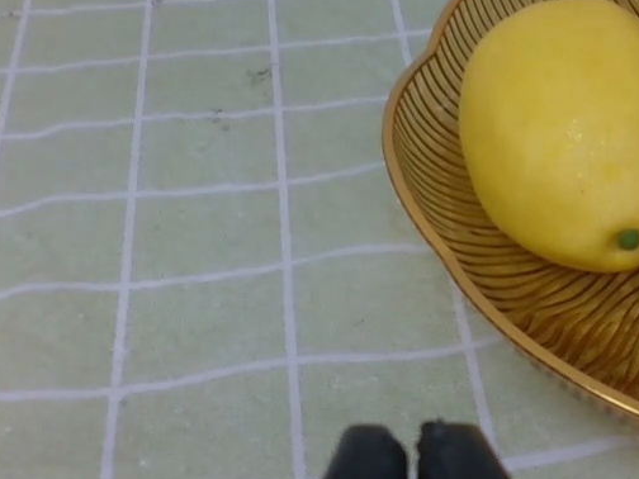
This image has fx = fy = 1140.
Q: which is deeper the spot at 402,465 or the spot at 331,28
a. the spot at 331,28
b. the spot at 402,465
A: a
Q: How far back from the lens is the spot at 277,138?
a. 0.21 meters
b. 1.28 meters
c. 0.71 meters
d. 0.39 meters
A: d
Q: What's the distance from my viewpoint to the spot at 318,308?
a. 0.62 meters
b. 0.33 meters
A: b
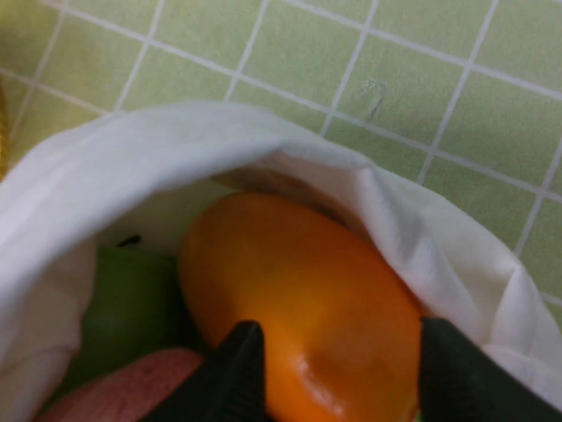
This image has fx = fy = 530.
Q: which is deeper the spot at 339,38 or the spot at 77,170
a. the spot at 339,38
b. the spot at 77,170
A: a
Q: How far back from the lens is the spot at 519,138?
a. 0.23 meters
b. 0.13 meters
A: a
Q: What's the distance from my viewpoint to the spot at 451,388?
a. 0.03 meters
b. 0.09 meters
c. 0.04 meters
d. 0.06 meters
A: b
